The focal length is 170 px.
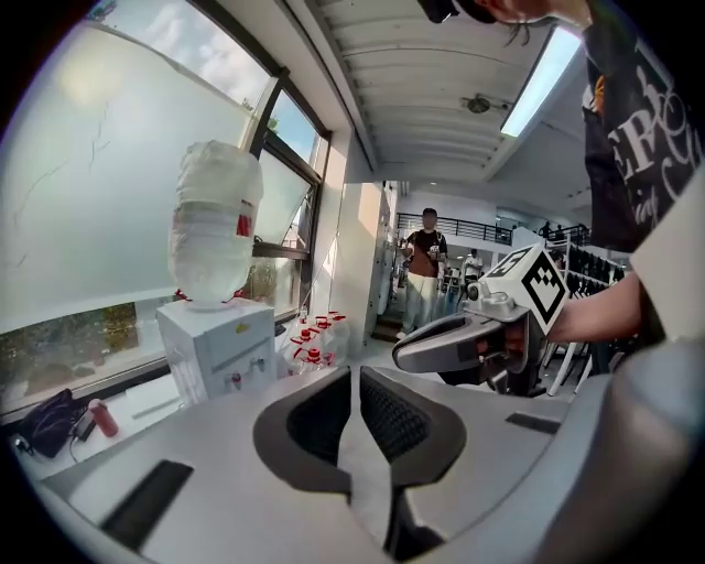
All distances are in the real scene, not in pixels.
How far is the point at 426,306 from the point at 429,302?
0.068 m

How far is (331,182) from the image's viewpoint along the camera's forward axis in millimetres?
1667

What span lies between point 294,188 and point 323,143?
2.528ft

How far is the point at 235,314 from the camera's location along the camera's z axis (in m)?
0.418

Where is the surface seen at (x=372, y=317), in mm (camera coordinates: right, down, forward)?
(233, 440, 2119)

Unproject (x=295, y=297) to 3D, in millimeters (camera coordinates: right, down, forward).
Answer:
(-694, 166, 1889)

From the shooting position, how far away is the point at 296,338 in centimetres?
110.3

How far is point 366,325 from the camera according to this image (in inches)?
70.59

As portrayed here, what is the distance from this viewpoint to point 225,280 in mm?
400

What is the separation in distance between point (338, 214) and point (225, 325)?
61.66 inches

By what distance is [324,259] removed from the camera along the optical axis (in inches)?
69.17

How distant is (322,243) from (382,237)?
0.695 metres

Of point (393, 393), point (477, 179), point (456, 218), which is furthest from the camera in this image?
point (456, 218)

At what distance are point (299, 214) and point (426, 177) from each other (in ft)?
7.183

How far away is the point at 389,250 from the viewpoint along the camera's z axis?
2412mm

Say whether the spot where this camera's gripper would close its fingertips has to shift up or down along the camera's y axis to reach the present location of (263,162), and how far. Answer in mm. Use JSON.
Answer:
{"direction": "up", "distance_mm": 990}

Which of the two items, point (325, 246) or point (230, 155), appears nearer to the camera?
point (230, 155)

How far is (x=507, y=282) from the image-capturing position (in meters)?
0.134

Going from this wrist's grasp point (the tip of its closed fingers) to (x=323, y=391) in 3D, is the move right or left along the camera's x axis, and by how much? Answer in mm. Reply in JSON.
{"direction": "left", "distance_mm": 24}

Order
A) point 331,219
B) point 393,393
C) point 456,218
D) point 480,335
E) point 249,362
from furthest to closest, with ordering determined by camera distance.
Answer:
point 456,218
point 331,219
point 249,362
point 480,335
point 393,393

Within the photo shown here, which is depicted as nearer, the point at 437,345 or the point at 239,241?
the point at 437,345

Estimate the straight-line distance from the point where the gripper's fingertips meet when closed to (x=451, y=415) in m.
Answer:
0.071

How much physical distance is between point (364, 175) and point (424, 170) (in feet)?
3.576

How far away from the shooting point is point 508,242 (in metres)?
5.713

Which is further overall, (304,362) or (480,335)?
(304,362)

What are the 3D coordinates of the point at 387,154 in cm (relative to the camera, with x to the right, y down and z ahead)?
(54.0, -216.0, 234.5)

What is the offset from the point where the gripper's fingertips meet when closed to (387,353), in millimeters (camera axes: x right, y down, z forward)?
(393, 807, 1849)
